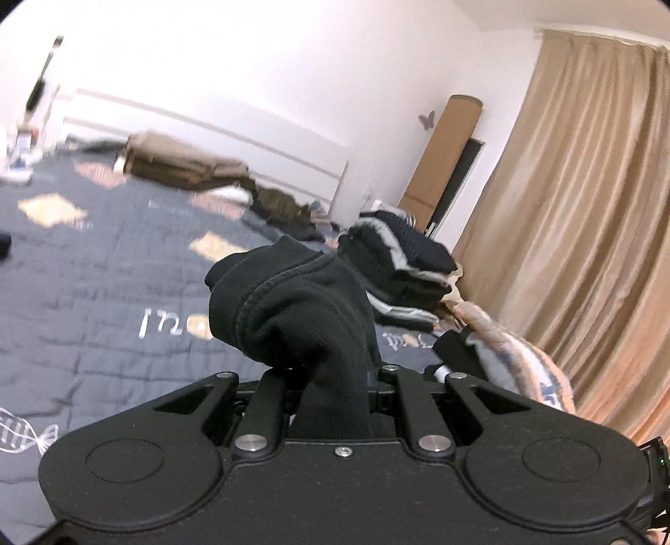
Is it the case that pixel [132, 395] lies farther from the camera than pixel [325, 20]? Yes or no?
no
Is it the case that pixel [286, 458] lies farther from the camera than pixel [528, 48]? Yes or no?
no
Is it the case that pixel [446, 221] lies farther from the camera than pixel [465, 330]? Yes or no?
yes
